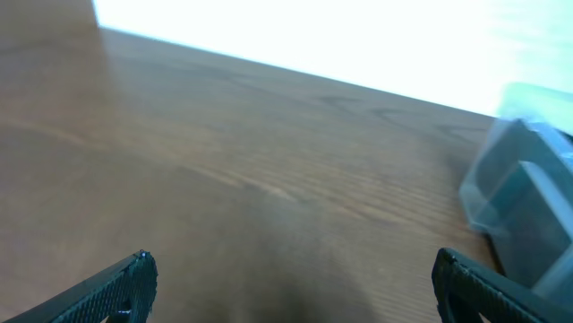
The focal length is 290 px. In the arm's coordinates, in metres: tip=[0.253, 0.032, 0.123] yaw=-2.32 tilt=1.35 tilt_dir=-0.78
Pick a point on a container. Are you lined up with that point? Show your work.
Container: pixel (518, 179)
Where the gripper would land, going straight down: below the picture
Gap right in the picture ≈ 0.212 m
Gap up in the picture ≈ 0.135 m
Picture right, in the arm's axes = (cos(yaw), sin(yaw)) = (cos(-2.32), sin(-2.32)) = (-0.681, -0.732)
Picture up, in the arm's axes = (-sin(yaw), cos(yaw)) = (0.732, -0.681)
Move = gap right × picture right + gap up × picture up = 0.212 × (-0.681, -0.732) + 0.135 × (0.732, -0.681) = (-0.046, -0.247) m
Goal = tip + move = (0.253, 0.032) + (-0.046, -0.247) = (0.207, -0.215) m
Distance to move = √((-0.046)² + (-0.247)²) = 0.251 m
Lined up (within 0.02 m)? 0.251 ≥ 0.02, so no
